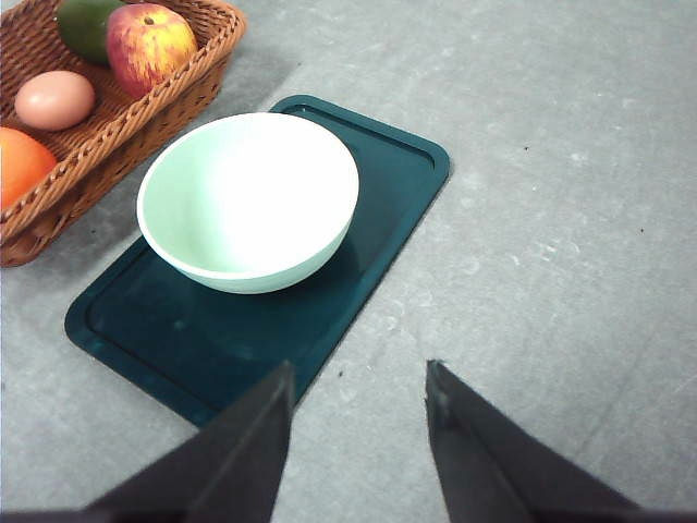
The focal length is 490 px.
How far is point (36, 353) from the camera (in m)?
0.312
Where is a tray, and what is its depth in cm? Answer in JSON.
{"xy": [194, 343], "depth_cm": 30.9}
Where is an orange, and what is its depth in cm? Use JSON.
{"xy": [27, 160], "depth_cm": 32.7}
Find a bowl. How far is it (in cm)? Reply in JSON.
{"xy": [247, 201], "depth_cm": 35.0}
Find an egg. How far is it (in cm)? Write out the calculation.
Position in the image: (57, 98)
Opposite edges: (54, 71), (54, 130)
Size in the image = 130 − 71 = 59 px
Real size ≈ 4.6 cm
Distance from the camera = focal length × real size / size in the image = 490 × 4.6 / 59 = 38.2 cm
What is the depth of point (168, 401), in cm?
28.6
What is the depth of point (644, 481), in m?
0.265
